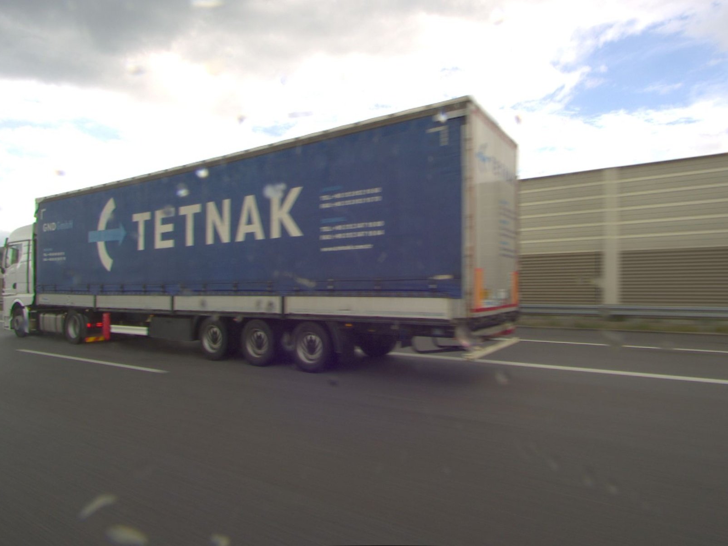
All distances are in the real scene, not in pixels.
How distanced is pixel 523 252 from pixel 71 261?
40.0 ft

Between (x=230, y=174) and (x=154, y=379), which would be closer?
(x=154, y=379)

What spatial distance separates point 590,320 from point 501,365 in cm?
1018

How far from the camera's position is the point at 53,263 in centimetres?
1314

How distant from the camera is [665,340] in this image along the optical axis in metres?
11.8

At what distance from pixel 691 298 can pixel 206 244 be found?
15633mm

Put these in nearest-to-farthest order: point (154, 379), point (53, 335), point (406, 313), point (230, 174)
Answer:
point (406, 313)
point (154, 379)
point (230, 174)
point (53, 335)

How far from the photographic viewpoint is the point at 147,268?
10546 mm

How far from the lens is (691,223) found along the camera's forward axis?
49.5 feet

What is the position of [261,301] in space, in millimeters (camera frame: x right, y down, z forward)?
(-1898, 509, 8377)

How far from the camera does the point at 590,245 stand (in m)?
16.9

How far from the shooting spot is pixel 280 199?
8.25m

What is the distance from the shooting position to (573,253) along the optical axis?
56.6 feet

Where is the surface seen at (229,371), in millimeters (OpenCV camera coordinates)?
(-2409, 1696, 8110)

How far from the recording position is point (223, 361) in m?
9.23

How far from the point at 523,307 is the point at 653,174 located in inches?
529

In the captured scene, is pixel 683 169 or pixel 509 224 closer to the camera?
pixel 509 224

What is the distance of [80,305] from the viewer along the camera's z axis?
12345mm

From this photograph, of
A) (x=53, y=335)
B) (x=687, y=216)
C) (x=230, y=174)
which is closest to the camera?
(x=230, y=174)

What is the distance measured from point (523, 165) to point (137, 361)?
8200mm

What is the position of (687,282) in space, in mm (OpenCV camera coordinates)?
(11199, 331, 15003)

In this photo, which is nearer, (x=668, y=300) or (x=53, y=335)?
(x=53, y=335)

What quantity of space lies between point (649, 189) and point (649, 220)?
1.09m
